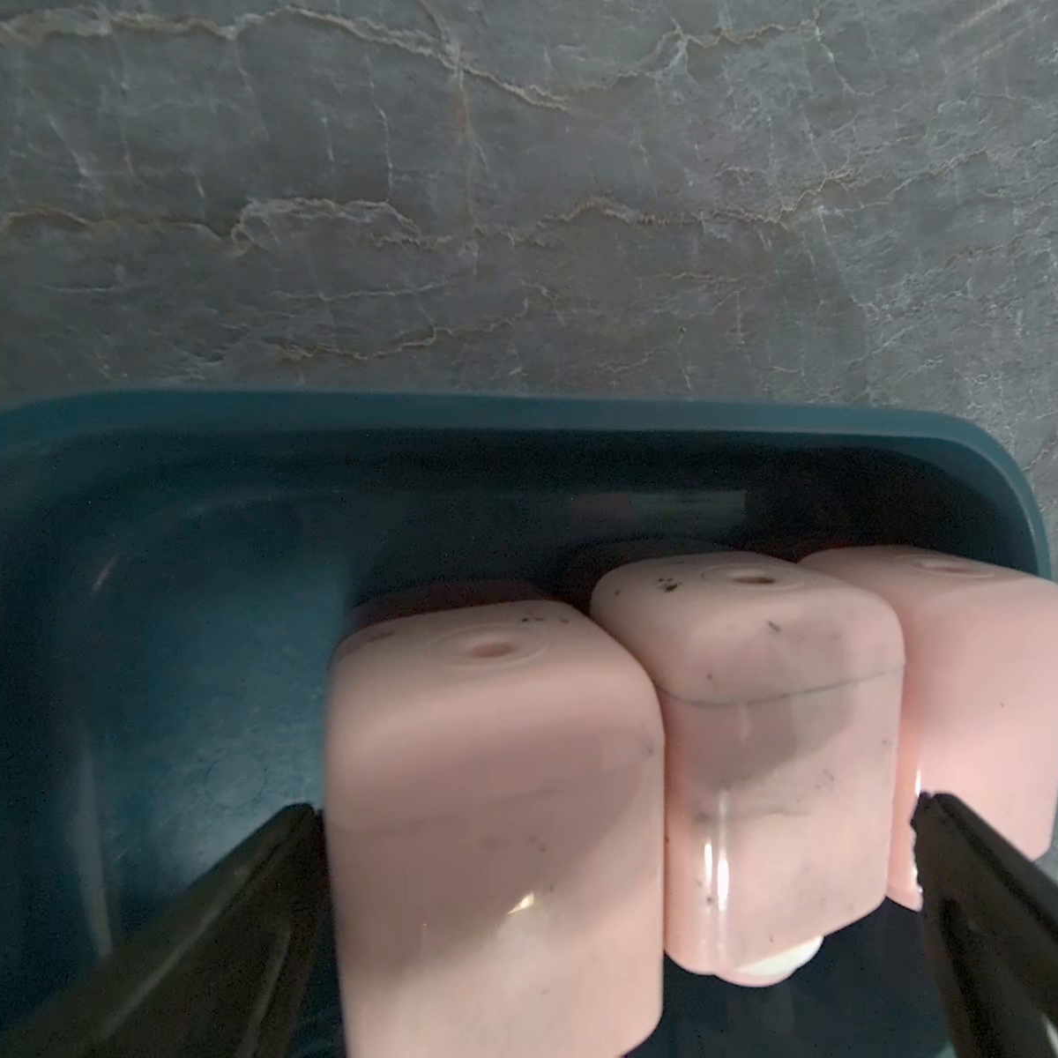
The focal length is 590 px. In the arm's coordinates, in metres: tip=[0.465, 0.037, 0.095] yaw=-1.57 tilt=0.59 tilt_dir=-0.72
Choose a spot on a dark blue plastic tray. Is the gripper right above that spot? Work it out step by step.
Dark blue plastic tray: pixel (72, 592)
Going straight down, the gripper lands at: (616, 846)
Error right in the picture ≈ -0.093 m
Error up in the picture ≈ 0.034 m
Picture right, in the arm's axes = (cos(yaw), sin(yaw)) = (cos(-1.57), sin(-1.57)) = (0.001, -1.000)
Picture up, in the arm's axes = (-sin(yaw), cos(yaw)) = (1.000, 0.001)
Move = error right × picture right + error up × picture up = -0.093 × (0.001, -1.000) + 0.034 × (1.000, 0.001) = (0.034, 0.093) m
New position = tip + move = (0.465, 0.037) + (0.034, 0.093) = (0.499, 0.130) m
Distance to move = √(0.034² + 0.093²) = 0.099 m
Lined up (within 0.02 m)? 0.099 ≥ 0.02, so no
